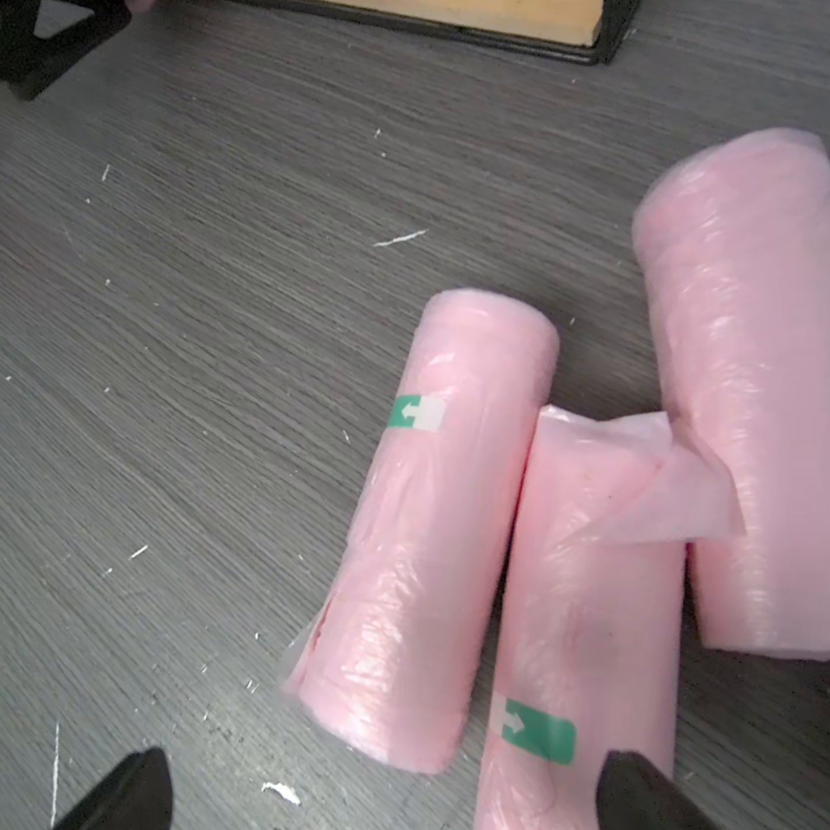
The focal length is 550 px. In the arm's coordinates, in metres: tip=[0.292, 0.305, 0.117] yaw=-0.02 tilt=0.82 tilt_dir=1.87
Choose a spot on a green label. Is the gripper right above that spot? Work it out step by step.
Green label: at (546, 734)
Going straight down, the gripper lands at: (475, 725)
Gap right in the image ≈ 0.022 m
Gap up in the image ≈ 0.001 m
Image right, in the arm's axes = (cos(yaw), sin(yaw)) = (cos(-0.02), sin(-0.02)) = (1.000, -0.020)
Image up, in the arm's axes = (-sin(yaw), cos(yaw)) = (0.020, 1.000)
Move = gap right × image right + gap up × image up = 0.022 × (1.000, -0.020) + 0.001 × (0.020, 1.000) = (0.022, 0.001) m
Goal = tip + move = (0.292, 0.305) + (0.022, 0.001) = (0.314, 0.306) m
Length of the move = √(0.022² + 0.001²) = 0.022 m
Lined up (within 0.02 m)? 0.022 ≥ 0.02, so no
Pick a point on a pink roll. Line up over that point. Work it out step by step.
Pink roll: at (738, 230)
Going straight down, the gripper lands at: (475, 725)
Gap right in the image ≈ 0.083 m
Gap up in the image ≈ 0.128 m
Image right, in the arm's axes = (cos(yaw), sin(yaw)) = (cos(-0.02), sin(-0.02)) = (1.000, -0.020)
Image up, in the arm's axes = (-sin(yaw), cos(yaw)) = (0.020, 1.000)
Move = gap right × image right + gap up × image up = 0.083 × (1.000, -0.020) + 0.128 × (0.020, 1.000) = (0.086, 0.126) m
Goal = tip + move = (0.292, 0.305) + (0.086, 0.126) = (0.378, 0.431) m
Length of the move = √(0.086² + 0.126²) = 0.153 m
Already lined up (within 0.02 m)? 0.153 ≥ 0.02, so no
